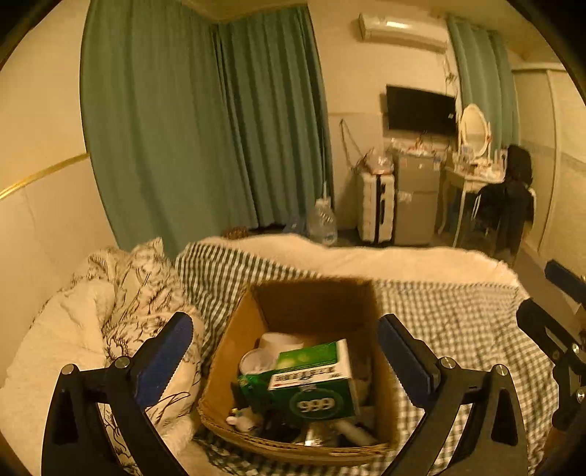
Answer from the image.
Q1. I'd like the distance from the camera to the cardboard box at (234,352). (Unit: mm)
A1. 327 millimetres.

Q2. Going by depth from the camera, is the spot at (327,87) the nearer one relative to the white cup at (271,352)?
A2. No.

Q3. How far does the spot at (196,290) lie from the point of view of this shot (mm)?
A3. 576 millimetres, roughly.

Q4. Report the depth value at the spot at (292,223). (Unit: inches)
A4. About 86.2 inches from the camera.

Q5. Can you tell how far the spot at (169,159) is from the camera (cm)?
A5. 113.0 centimetres.

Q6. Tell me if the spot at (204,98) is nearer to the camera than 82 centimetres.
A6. No.

